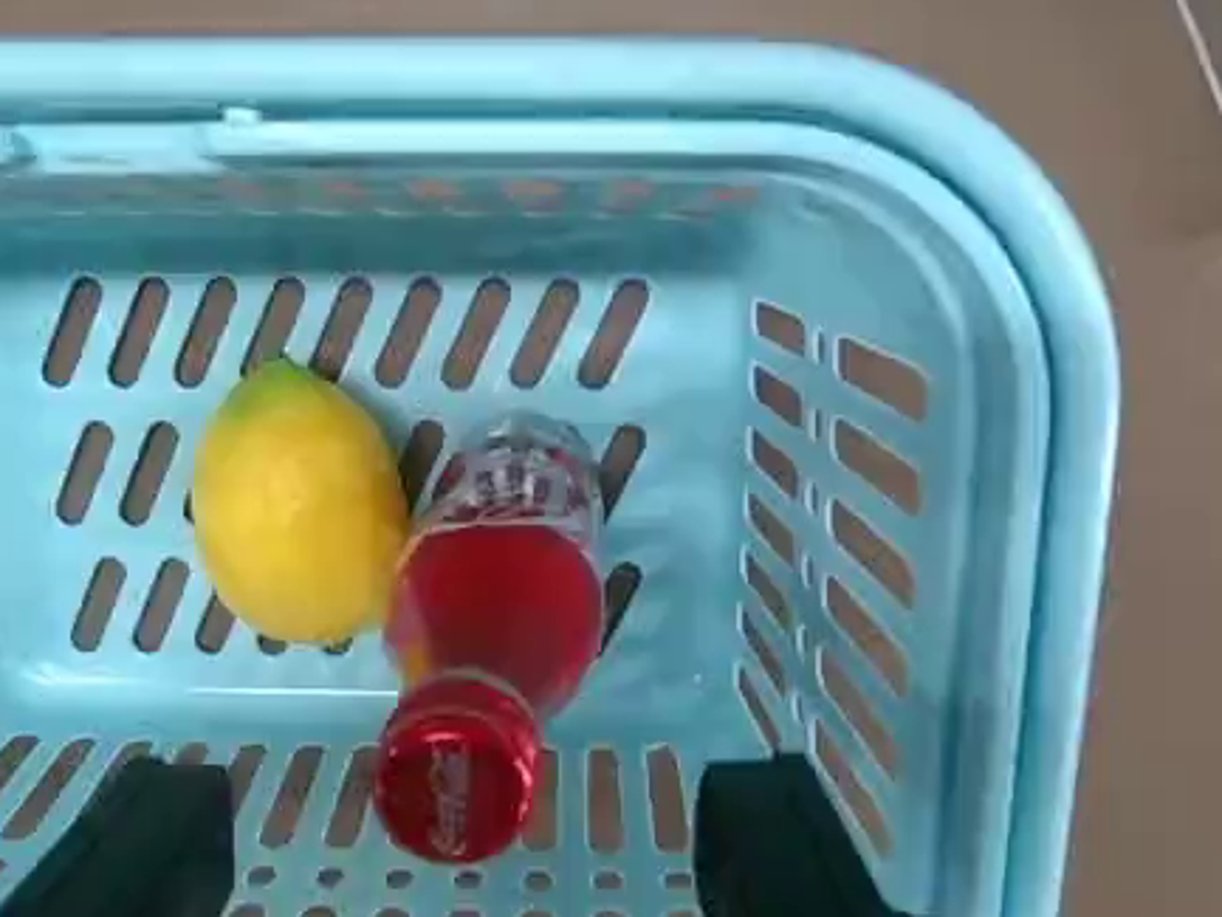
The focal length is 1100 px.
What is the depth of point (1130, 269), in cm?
34.0
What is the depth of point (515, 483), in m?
0.286
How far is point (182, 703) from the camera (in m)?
0.378
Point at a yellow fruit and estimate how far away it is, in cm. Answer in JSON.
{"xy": [300, 503], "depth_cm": 30.7}
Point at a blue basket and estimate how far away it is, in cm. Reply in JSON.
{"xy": [1042, 455], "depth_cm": 17.3}
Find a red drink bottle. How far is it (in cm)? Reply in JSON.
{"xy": [475, 613], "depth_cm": 22.4}
